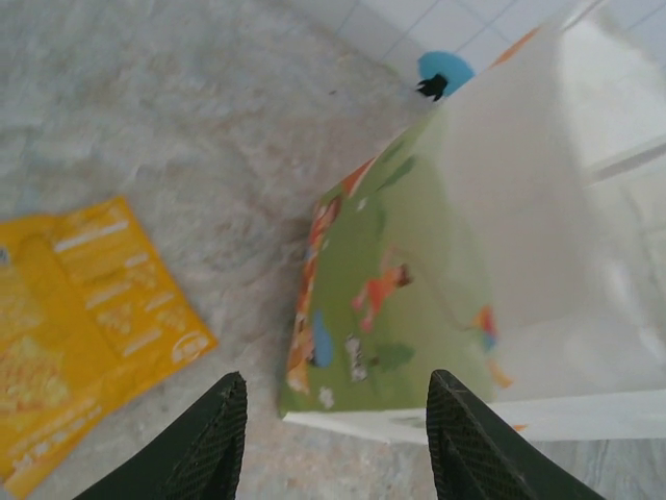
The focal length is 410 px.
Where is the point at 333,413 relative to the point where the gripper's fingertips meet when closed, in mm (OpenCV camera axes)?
(0, 68, 161)

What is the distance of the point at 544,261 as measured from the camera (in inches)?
5.43

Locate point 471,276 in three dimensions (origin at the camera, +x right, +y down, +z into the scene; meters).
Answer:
(0.056, 0.010, 0.163)

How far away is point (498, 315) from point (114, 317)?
22.3 cm

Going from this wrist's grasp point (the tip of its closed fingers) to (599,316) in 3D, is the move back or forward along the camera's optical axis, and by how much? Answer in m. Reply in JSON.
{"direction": "forward", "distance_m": 0.028}

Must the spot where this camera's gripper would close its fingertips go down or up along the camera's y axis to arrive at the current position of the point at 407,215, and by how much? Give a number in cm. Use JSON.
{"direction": "up", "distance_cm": 5.1}

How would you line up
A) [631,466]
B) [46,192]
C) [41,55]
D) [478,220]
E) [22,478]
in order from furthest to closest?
[631,466] > [41,55] > [46,192] > [22,478] > [478,220]

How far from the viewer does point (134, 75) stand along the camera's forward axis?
34.3cm

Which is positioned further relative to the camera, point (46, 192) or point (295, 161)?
point (295, 161)

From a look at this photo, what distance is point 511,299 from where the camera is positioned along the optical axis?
14.8 cm

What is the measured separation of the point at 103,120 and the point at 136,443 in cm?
23.9

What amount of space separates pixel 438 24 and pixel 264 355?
0.441 m

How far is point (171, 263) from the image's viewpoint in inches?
12.20

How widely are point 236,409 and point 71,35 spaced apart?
0.368 metres

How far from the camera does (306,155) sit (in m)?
0.415

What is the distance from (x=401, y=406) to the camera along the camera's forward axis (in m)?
0.204

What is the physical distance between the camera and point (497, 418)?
70mm

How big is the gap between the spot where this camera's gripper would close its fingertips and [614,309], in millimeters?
88

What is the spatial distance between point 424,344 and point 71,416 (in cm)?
20.3

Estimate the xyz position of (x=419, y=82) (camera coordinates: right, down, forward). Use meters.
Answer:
(0.125, -0.239, 0.575)

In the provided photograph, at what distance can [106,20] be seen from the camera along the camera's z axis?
1.133 feet

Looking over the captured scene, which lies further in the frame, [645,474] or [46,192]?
[645,474]

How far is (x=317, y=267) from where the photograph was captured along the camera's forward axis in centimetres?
29.4

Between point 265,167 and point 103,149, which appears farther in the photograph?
point 265,167

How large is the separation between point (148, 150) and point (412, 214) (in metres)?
0.236

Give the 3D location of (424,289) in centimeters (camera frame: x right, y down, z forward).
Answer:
(4.2, 1.7, 18.6)

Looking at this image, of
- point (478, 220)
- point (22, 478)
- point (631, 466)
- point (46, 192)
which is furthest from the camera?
point (631, 466)
